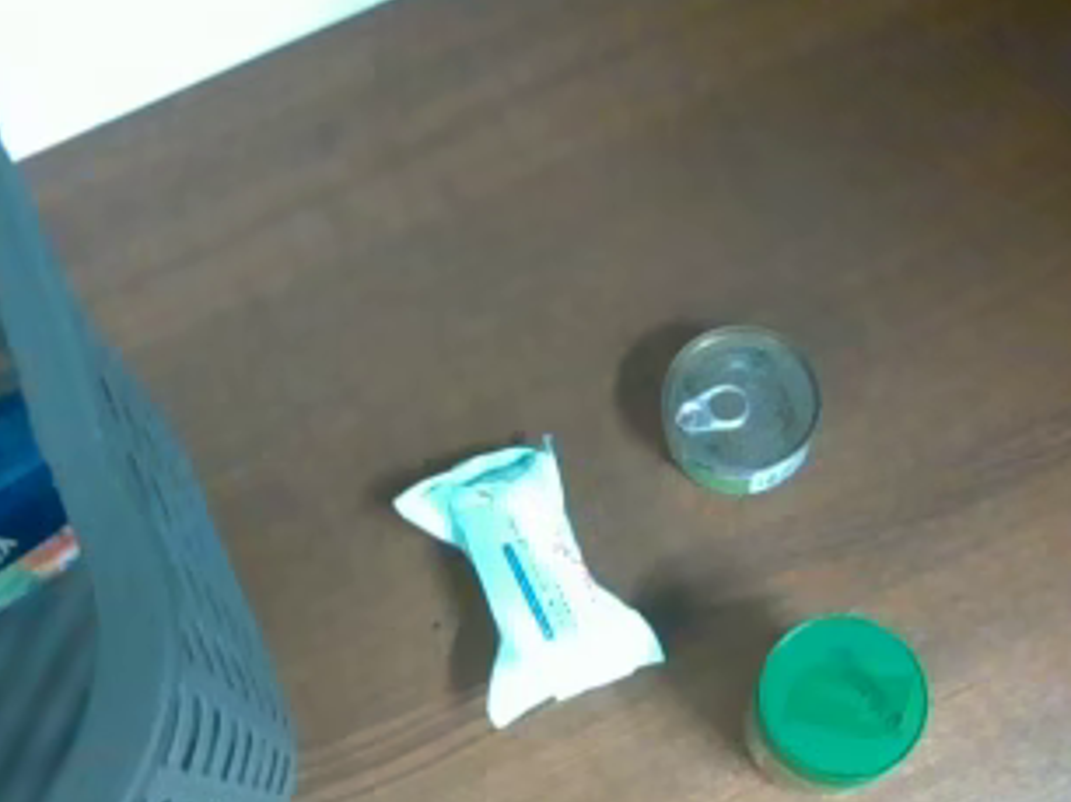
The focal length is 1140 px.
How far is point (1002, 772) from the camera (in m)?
0.51
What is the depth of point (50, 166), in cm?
64.5
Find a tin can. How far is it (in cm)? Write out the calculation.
Pixel: (743, 404)
Endpoints: (740, 327), (740, 495)
Apparent span = 495 - 327 = 168 px
True span ≈ 8.1 cm
Distance = focal length * true span / apparent span = 1140 * 8.1 / 168 = 55.0 cm
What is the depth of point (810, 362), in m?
0.58
